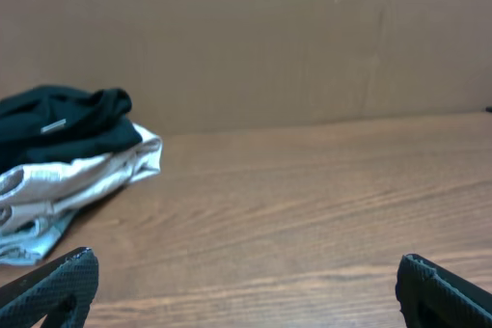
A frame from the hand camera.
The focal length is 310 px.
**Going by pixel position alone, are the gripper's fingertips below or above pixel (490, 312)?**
above

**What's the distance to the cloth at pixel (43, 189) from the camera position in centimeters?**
about 30.2 centimeters

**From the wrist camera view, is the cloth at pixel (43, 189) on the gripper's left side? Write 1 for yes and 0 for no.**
1

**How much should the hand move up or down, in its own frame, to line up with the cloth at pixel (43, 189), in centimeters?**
9.1 centimeters down

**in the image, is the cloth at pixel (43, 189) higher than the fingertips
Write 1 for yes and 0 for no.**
1

